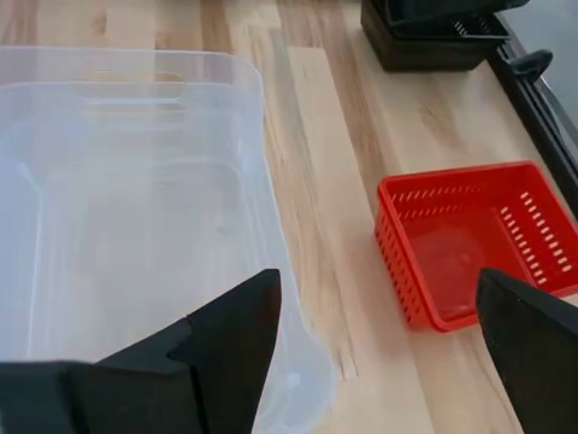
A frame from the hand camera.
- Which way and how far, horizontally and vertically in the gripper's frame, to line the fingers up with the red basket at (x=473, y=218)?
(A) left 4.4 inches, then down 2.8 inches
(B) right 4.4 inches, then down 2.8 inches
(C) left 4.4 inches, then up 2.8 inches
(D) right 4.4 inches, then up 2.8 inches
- B
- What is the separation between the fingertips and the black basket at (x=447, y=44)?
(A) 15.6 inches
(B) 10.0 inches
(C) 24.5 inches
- A
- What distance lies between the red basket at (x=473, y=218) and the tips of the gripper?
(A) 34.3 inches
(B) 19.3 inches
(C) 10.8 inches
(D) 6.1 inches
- C
